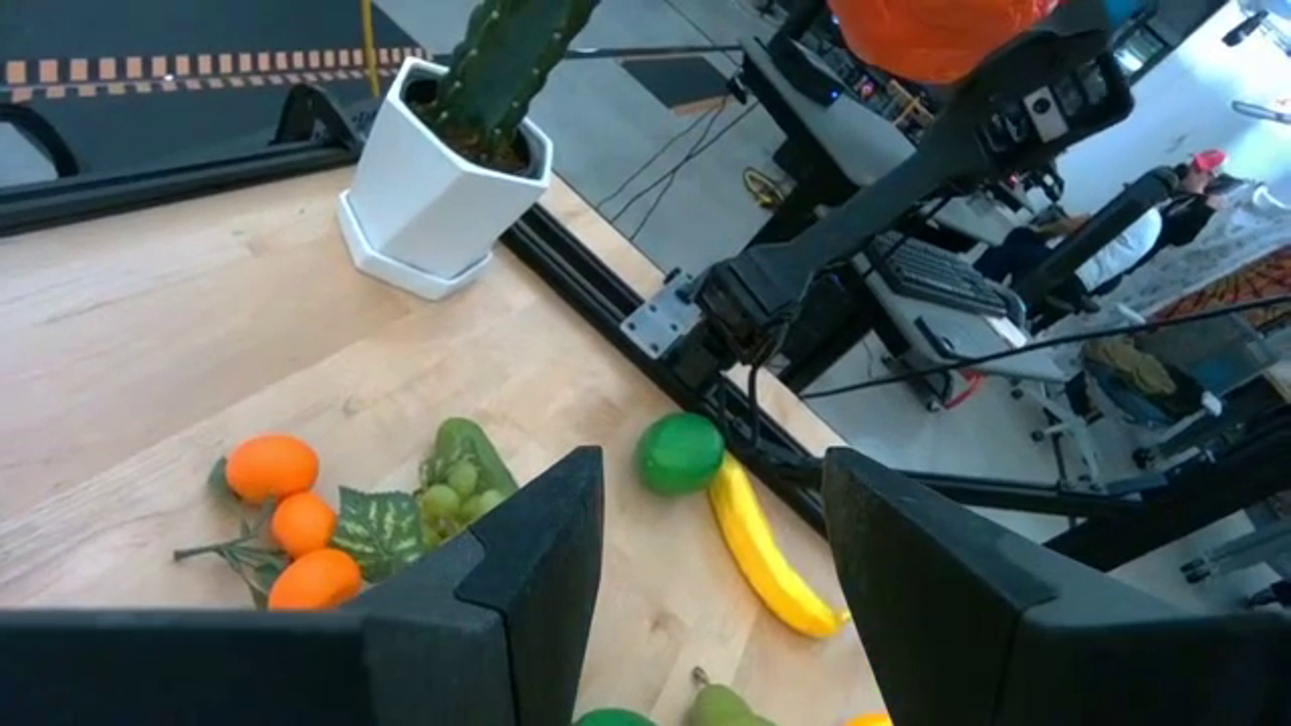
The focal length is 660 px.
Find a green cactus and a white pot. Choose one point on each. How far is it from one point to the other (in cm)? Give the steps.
Green cactus: pixel (495, 63), depth ≈ 44.3 cm
White pot: pixel (432, 204), depth ≈ 47.4 cm
Difference across the image ≈ 10.3 cm
Depth difference = 47.4 − 44.3 = 3.1 cm
Straight-line distance = √(difference across the image² + depth difference²) = √(10.3² + 3.1²) = 10.8 cm
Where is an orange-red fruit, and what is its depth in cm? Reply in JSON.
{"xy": [319, 581], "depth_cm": 31.7}
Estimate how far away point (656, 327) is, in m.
0.675
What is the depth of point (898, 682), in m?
0.080
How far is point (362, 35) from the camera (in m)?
2.341
